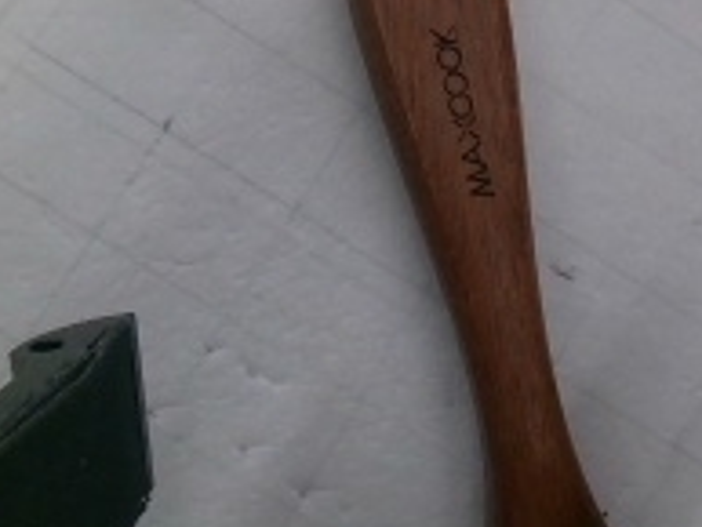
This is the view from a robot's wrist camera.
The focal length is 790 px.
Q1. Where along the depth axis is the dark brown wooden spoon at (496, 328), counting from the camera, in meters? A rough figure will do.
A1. 0.10 m

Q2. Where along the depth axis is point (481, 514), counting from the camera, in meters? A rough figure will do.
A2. 0.12 m

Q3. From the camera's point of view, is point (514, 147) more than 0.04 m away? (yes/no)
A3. Yes

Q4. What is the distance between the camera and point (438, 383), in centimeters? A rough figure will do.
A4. 12 cm

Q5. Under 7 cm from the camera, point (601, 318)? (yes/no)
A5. No

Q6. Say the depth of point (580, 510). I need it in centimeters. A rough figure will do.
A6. 9 cm

